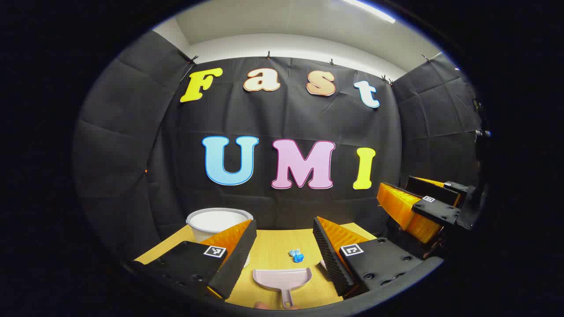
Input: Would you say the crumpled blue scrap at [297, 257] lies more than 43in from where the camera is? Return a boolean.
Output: false
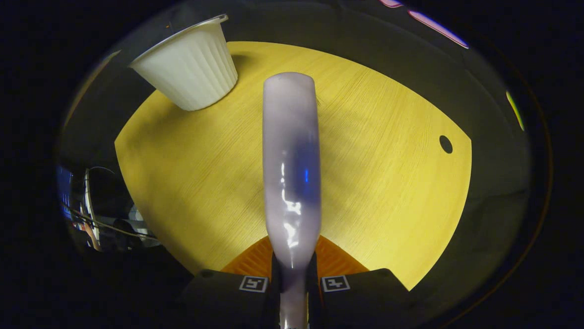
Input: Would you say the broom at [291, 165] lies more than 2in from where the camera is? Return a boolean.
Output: true
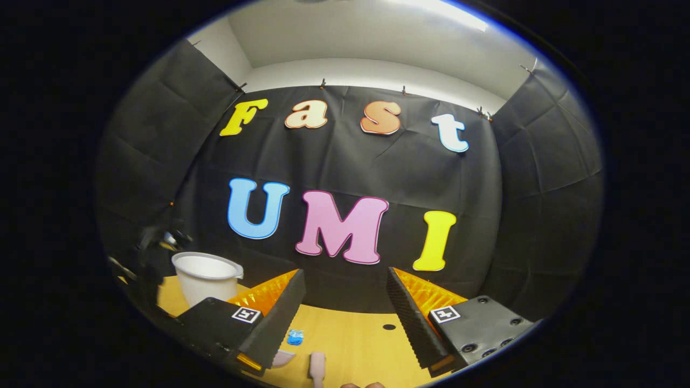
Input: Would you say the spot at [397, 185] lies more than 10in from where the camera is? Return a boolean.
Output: true
